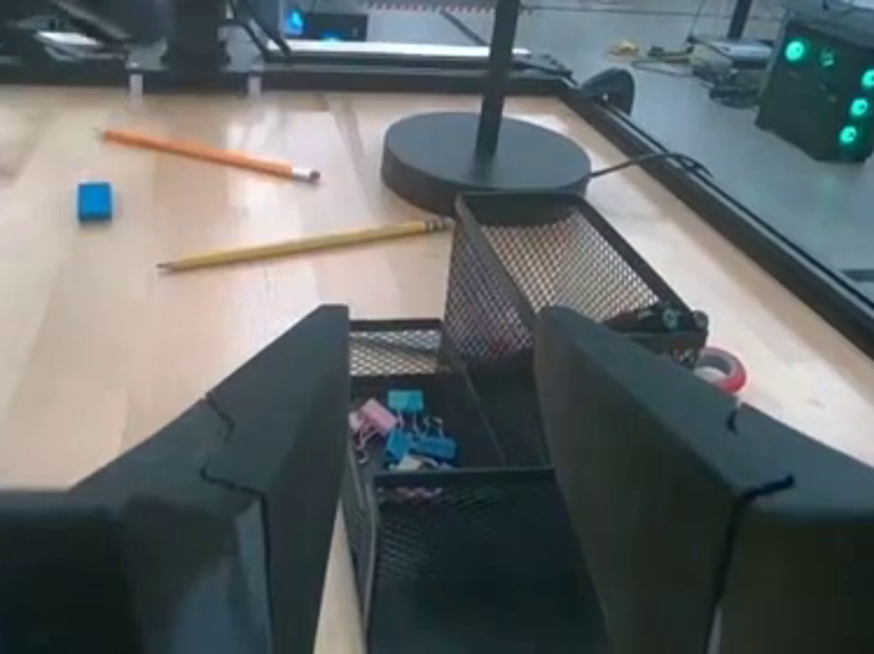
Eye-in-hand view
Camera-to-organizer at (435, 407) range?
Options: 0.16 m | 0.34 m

0.34 m

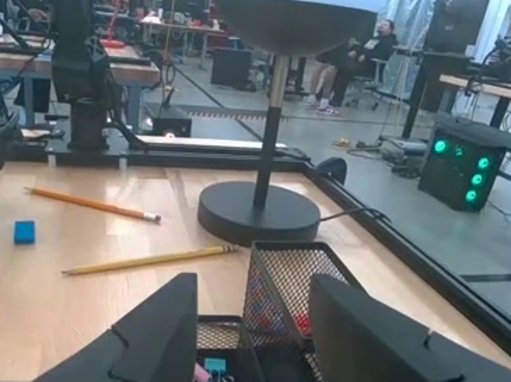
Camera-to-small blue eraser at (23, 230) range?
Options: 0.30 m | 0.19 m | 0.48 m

0.48 m

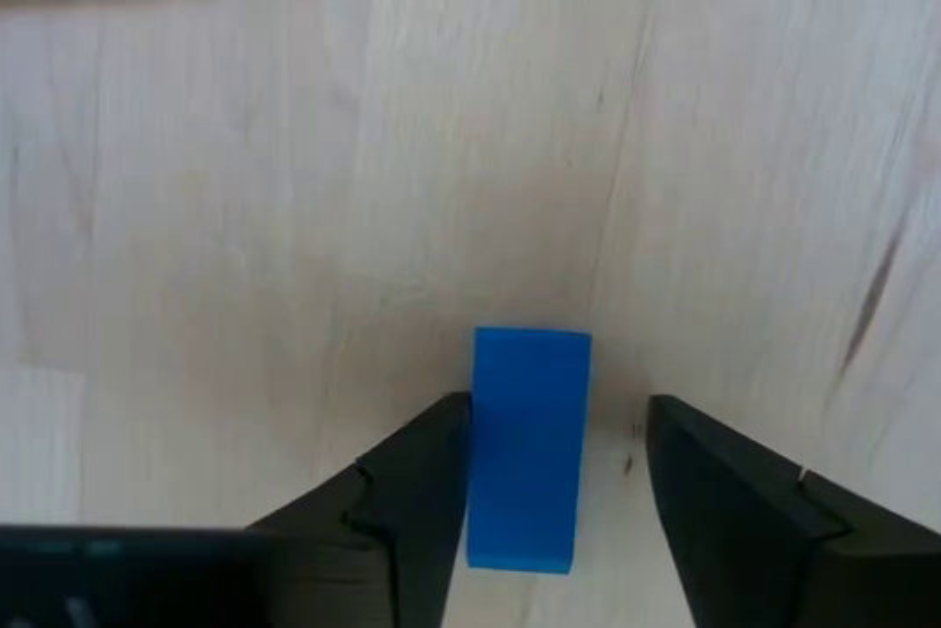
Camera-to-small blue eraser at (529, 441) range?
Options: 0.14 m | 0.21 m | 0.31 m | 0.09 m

0.09 m

